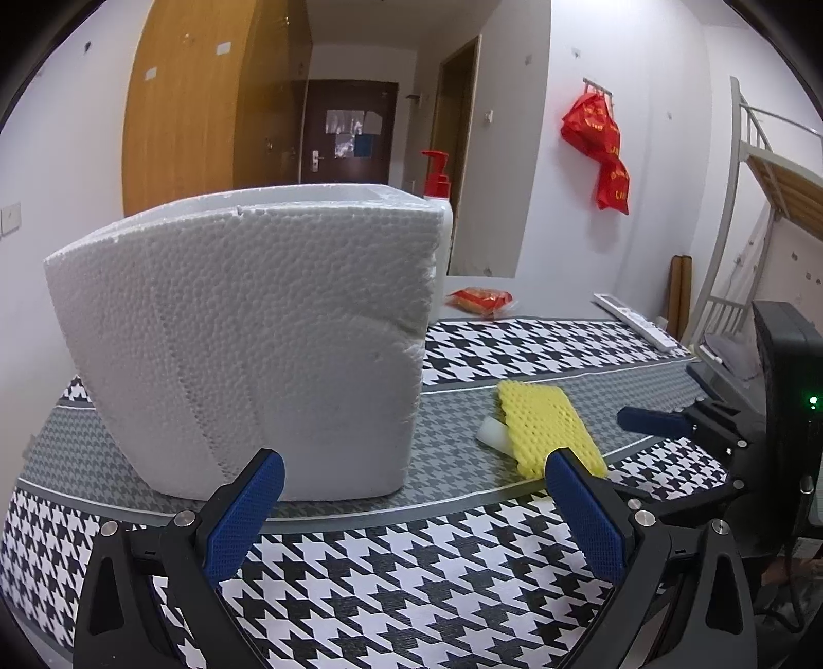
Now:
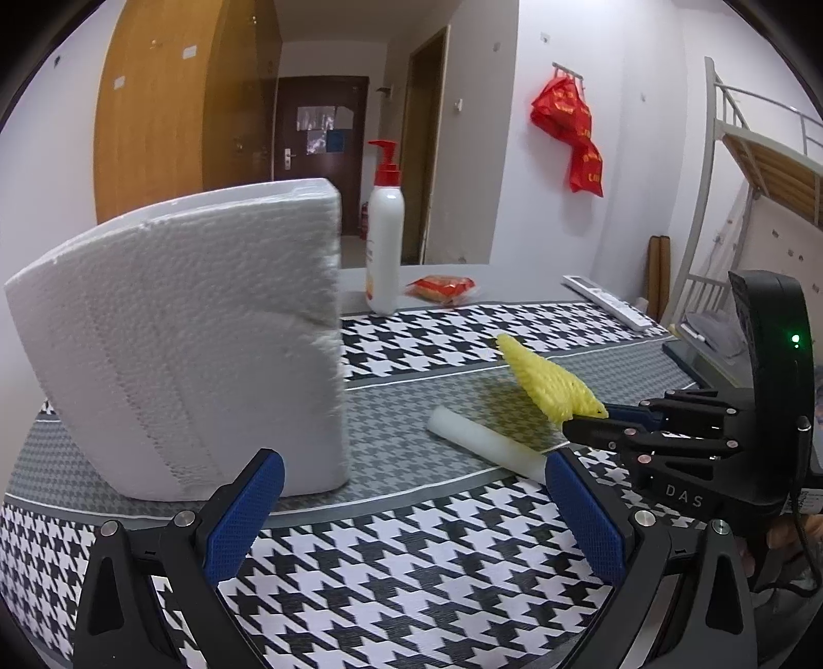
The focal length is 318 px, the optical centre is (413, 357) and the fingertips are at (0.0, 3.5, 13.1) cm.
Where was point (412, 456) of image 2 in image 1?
[463, 464]
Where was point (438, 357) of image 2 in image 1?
[482, 369]
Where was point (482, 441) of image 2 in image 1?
[529, 452]
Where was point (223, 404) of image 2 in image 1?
[298, 406]
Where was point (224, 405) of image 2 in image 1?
[299, 407]
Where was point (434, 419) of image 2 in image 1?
[483, 429]
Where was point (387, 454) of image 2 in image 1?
[439, 461]
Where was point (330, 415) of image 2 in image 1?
[405, 421]
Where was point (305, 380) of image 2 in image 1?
[389, 386]
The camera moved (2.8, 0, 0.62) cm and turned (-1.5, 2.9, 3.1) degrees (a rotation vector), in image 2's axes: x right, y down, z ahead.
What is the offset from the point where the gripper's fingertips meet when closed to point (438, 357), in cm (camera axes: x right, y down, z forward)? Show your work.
In image 1: (482, 369)
Lens distortion: small
Corrected for the turn = (482, 369) rotated by (1.5, -2.9, -3.1) degrees = (466, 357)
Parallax in x = 466 − 438 = 28 px
Pixels from centre = 466 − 413 = 53 px
Depth = (focal length × move right − pixels from centre × move ahead) ÷ parallax = (318 × 2.8 − 53 × 0.62) ÷ 28 = (890.4 − 32.86) ÷ 28 = 857.54 ÷ 28 = 30.6 cm
Right of the camera = (x − centre x) × depth ÷ focal length = (438 − 413) × 30.6 ÷ 318 = 2.4 cm
Down from the camera = (y − centre y) × depth ÷ focal length = (357 − 357) × 30.6 ÷ 318 = 0.0 cm
Offset = (right, down, depth) − fingertips = (2.4, 0.0, 30.6) − (0.0, 3.5, 13.1) = (2.4, -3.5, 17.5) cm
Between the fingers? no
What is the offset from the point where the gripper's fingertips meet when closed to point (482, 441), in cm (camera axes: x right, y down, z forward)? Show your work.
In image 1: (529, 452)
Lens distortion: too large to triangulate
Depth by eye ≈ 20.7 cm
Right of the camera ≈ 4.7 cm
Down from the camera ≈ 5.6 cm
Offset = (right, down, depth) − fingertips = (4.7, 5.6, 20.7) − (0.0, 3.5, 13.1) = (4.7, 2.1, 7.6) cm
Between the fingers? no
